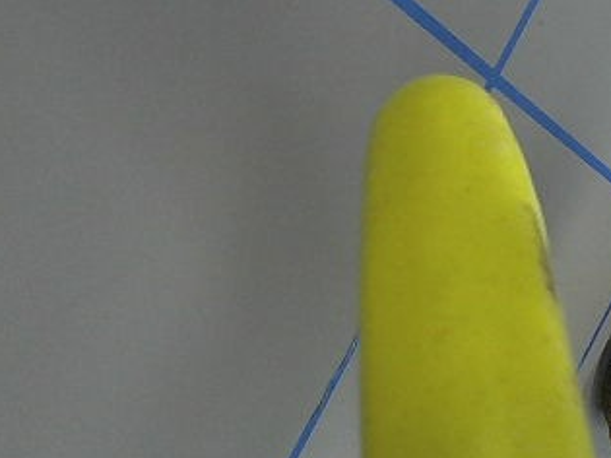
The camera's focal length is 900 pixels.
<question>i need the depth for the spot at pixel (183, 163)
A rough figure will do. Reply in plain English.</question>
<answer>The spot at pixel (183, 163) appears at a camera distance of 51 cm.</answer>
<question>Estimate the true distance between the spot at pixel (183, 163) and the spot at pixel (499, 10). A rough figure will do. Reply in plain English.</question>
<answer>The vector from the spot at pixel (183, 163) to the spot at pixel (499, 10) has a length of 27 cm.</answer>
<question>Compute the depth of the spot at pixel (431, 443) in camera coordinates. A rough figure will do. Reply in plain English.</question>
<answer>The depth of the spot at pixel (431, 443) is 13 cm.</answer>
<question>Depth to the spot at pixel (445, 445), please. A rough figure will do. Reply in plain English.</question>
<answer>The spot at pixel (445, 445) has a depth from the camera of 13 cm.</answer>
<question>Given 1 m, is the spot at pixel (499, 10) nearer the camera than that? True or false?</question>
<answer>True.</answer>
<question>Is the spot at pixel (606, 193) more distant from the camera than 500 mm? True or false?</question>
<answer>True.</answer>
